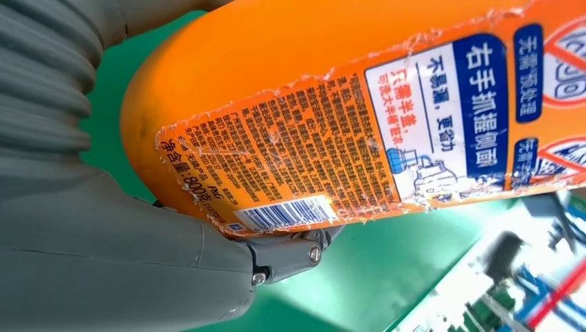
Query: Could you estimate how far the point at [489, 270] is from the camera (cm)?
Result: 80.8 cm
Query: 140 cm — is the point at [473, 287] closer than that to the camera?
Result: yep
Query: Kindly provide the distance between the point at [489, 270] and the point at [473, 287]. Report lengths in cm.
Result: 9.1 cm
